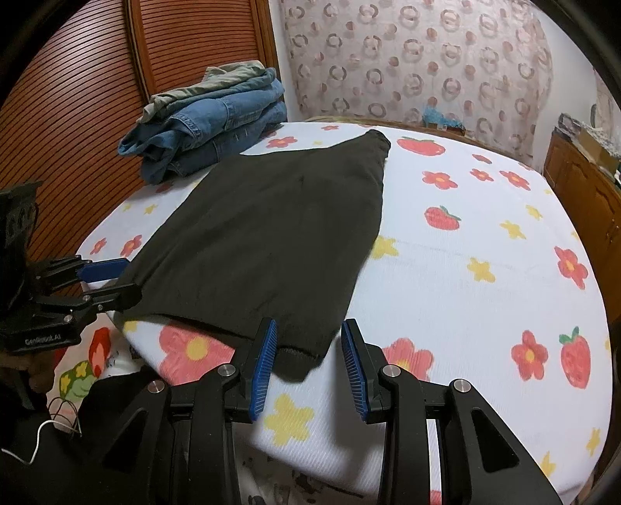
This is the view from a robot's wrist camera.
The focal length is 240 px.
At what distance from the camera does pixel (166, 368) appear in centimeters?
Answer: It's about 12.1 cm away.
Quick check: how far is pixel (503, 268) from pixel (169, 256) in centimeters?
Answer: ~25.3 cm
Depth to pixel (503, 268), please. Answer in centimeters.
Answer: About 14.0 cm.
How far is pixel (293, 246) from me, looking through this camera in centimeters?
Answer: About 15.7 cm from the camera.
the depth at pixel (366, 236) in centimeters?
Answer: 16.0 cm, roughly.
